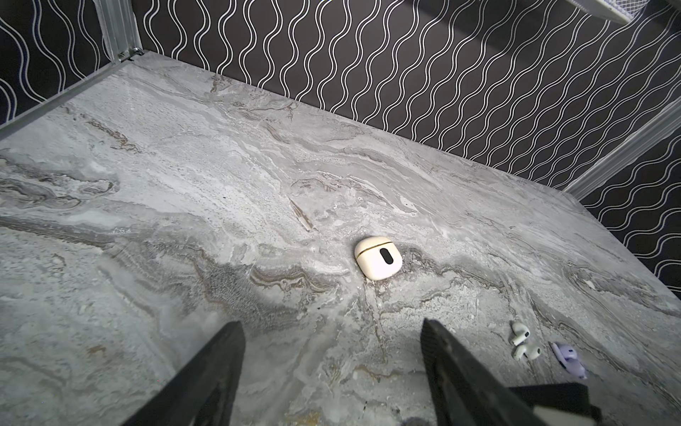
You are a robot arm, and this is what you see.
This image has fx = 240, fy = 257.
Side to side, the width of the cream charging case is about 0.050 m.
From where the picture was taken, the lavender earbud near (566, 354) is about 0.283 m away.
